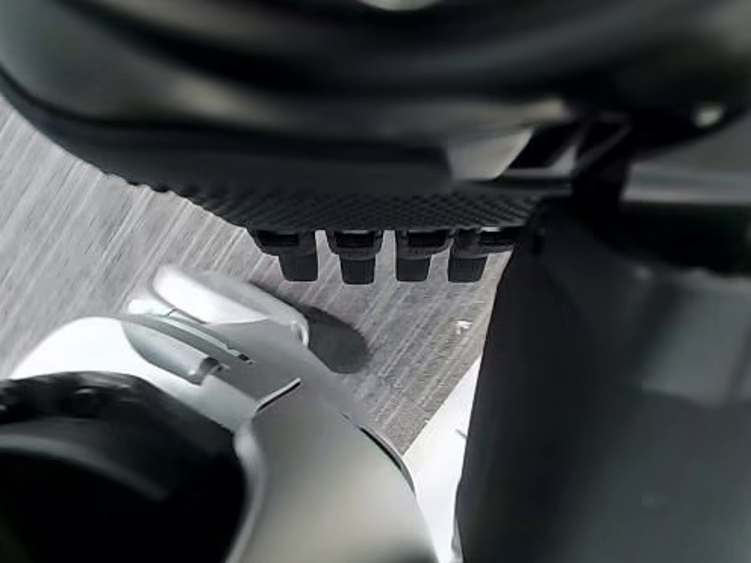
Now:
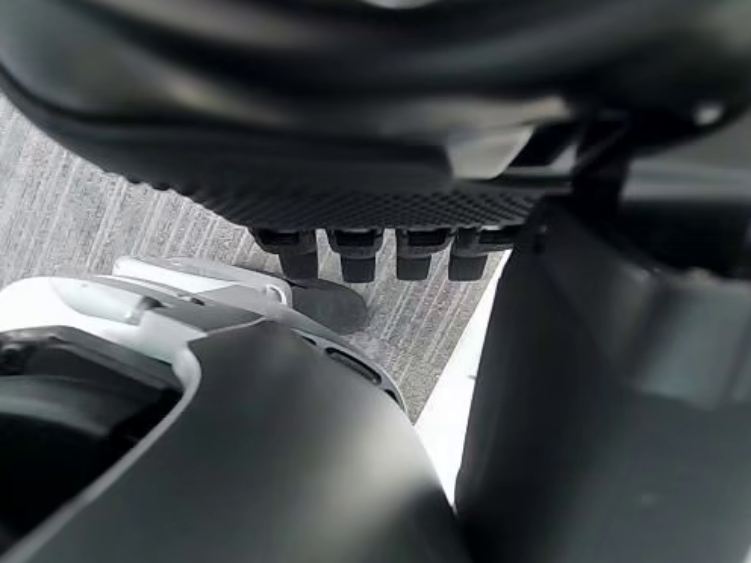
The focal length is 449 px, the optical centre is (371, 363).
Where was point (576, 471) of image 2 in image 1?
on the gripper
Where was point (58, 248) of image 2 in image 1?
[78, 235]
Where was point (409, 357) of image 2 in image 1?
[408, 400]
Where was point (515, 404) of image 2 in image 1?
on the gripper
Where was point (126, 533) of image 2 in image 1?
out of view
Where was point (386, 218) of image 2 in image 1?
on the gripper
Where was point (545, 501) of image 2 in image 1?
on the gripper
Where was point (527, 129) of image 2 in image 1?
on the gripper
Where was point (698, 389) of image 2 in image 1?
on the gripper
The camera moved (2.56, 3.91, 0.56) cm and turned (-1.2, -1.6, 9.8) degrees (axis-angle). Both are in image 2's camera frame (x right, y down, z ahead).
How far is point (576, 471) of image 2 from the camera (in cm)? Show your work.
Same point in image 1: it moves with the camera, so can't triangulate
Depth ≈ 5.2 cm
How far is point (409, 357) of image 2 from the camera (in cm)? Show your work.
Same point in image 1: (408, 400)
Lens distortion: small
Corrected for the turn = (408, 400) rotated by (1.2, 1.6, -9.8) degrees = (426, 383)
Disparity in y = 383 - 357 = 26 px
Pixels from centre = 383 - 363 = 20 px
Depth = (focal length × move down - pixels from centre × move ahead) / disparity = (449 × 3.91 - 20 × 0.56) / 26 = (1755.59 - 11.2) / 26 = 1744.39 / 26 = 67.1 cm
